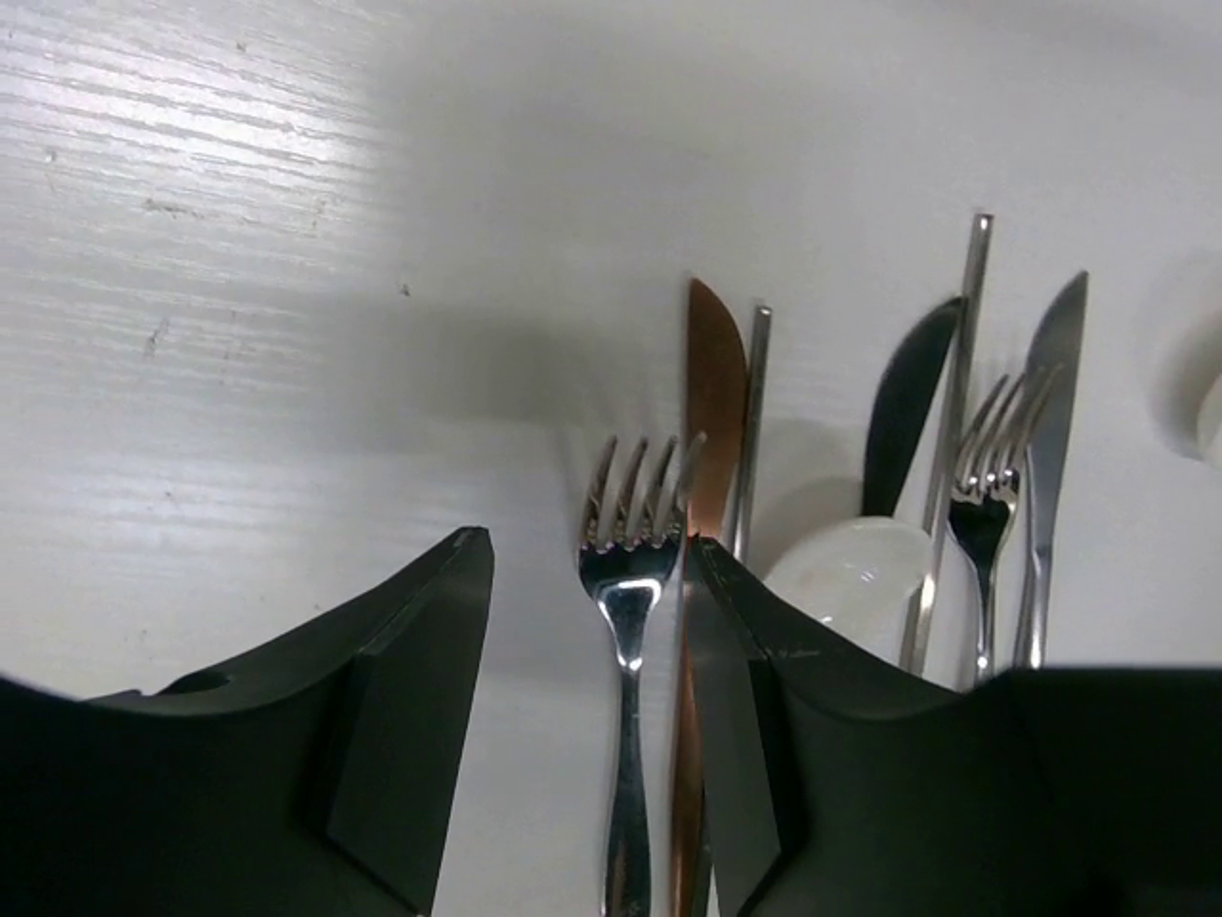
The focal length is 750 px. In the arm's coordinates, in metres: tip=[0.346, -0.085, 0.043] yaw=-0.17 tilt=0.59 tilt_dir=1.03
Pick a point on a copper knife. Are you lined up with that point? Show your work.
Copper knife: at (715, 415)
Spot straight below the gripper: (555, 492)
Error right in the picture ≈ 0.039 m
Error up in the picture ≈ 0.018 m
Picture right, in the arm's axes = (cos(yaw), sin(yaw)) = (cos(-0.17), sin(-0.17)) = (0.986, -0.169)
Picture up, in the arm's axes = (-sin(yaw), cos(yaw)) = (0.169, 0.986)
Move = error right × picture right + error up × picture up = 0.039 × (0.986, -0.169) + 0.018 × (0.169, 0.986) = (0.041, 0.011) m
New position = tip + move = (0.346, -0.085) + (0.041, 0.011) = (0.387, -0.074) m
Distance to move = √(0.041² + 0.011²) = 0.042 m
Lined up (within 0.02 m)? 0.042 ≥ 0.02, so no
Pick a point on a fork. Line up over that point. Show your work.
Fork: at (986, 486)
Spot straight below the gripper: (555, 492)
Error right in the picture ≈ 0.118 m
Error up in the picture ≈ -0.006 m
Picture right, in the arm's axes = (cos(yaw), sin(yaw)) = (cos(-0.17), sin(-0.17)) = (0.986, -0.169)
Picture up, in the arm's axes = (-sin(yaw), cos(yaw)) = (0.169, 0.986)
Move = error right × picture right + error up × picture up = 0.118 × (0.986, -0.169) + (-0.006) × (0.169, 0.986) = (0.115, -0.026) m
New position = tip + move = (0.346, -0.085) + (0.115, -0.026) = (0.461, -0.111) m
Distance to move = √(0.115² + (-0.026)²) = 0.118 m
Lined up already (within 0.02 m)? 0.118 ≥ 0.02, so no
